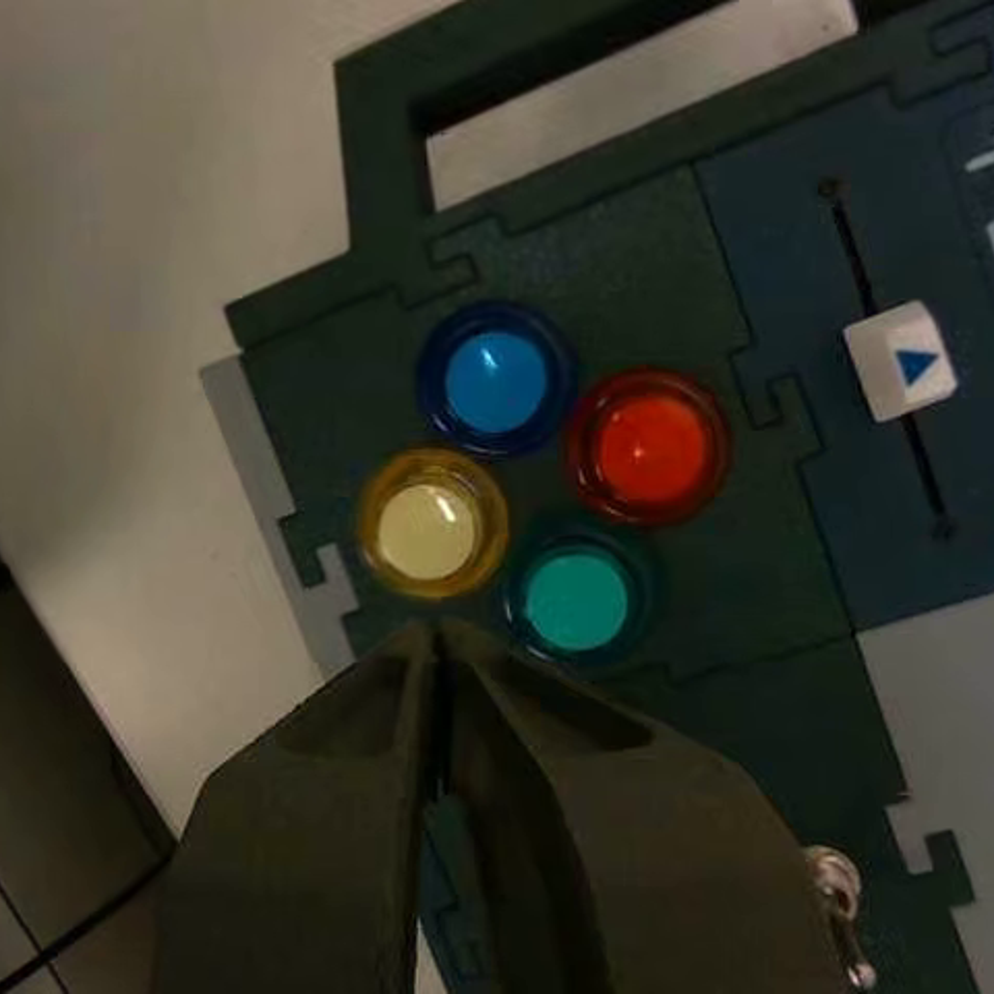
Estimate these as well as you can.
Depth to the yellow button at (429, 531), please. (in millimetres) 190
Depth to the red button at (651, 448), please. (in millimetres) 176
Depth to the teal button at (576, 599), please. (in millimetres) 183
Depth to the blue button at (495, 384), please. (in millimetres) 181
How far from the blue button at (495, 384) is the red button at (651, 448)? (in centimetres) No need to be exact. 3
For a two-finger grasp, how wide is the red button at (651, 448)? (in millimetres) 32
